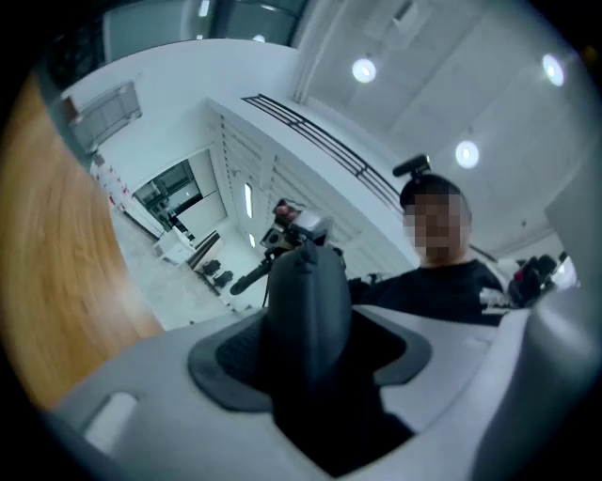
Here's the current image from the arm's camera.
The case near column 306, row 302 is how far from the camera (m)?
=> 0.08 metres
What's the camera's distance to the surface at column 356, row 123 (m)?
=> 2.72 metres
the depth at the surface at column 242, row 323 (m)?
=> 0.08 metres
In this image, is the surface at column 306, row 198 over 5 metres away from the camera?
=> no
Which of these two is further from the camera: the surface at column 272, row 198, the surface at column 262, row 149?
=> the surface at column 272, row 198
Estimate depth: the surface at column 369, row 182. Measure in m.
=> 1.94 metres
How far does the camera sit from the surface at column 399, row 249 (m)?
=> 1.47 metres
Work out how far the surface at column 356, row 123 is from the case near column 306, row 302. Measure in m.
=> 4.00 metres
